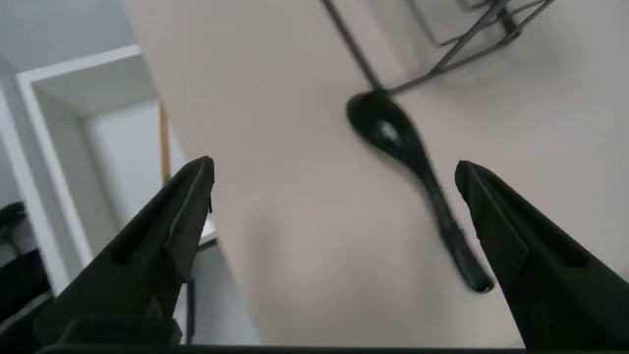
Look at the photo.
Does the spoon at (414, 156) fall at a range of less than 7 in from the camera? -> nope
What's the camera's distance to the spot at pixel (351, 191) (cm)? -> 25.6 cm
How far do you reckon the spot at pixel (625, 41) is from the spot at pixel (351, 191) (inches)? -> 16.0 in
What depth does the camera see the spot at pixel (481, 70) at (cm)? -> 32.4 cm
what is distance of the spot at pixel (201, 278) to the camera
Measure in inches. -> 34.7 in
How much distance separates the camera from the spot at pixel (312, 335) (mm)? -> 223 mm
